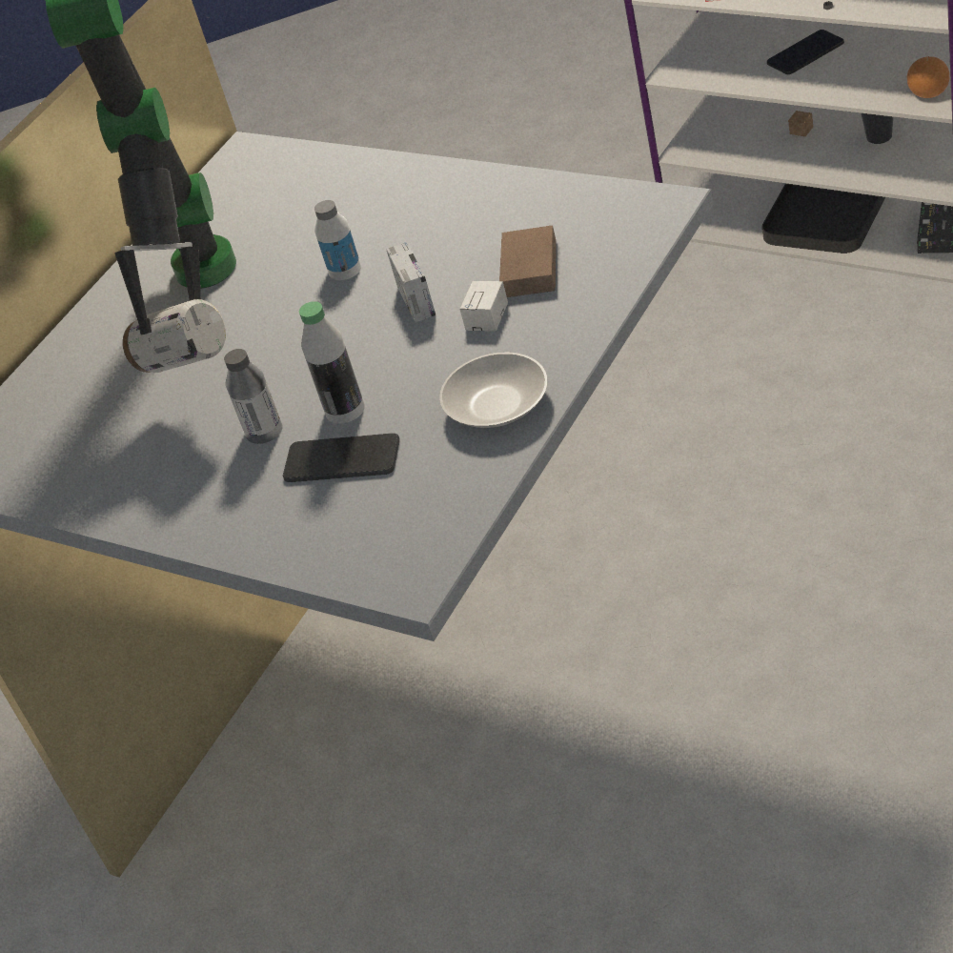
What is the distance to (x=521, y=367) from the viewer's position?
7.892 feet

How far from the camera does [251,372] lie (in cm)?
237.0

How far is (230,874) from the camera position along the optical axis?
3.083 meters

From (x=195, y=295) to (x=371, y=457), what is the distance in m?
0.336

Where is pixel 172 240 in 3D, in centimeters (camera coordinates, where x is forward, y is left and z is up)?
(241.9, 39.4, 30.6)

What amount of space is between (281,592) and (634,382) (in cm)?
165.7

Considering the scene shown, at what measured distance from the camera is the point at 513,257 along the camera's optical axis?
2.562 meters

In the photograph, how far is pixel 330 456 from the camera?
7.779 feet

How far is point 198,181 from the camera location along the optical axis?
2.629 m

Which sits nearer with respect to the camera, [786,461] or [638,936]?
[638,936]

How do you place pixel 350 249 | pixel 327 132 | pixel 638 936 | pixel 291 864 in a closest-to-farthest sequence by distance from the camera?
1. pixel 350 249
2. pixel 638 936
3. pixel 291 864
4. pixel 327 132

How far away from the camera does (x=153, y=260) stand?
279.3 centimetres

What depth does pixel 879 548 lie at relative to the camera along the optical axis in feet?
10.841

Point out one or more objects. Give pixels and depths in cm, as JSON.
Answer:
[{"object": "box", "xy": [528, 261], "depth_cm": 254.9}, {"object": "bottle", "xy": [335, 242], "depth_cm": 261.2}]

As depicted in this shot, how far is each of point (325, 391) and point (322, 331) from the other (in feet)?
0.296

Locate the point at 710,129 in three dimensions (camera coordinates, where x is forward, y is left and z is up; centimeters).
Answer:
(399.6, -50.2, 74.6)

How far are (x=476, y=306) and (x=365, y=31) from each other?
2.742 metres

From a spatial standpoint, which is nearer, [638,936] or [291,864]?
[638,936]
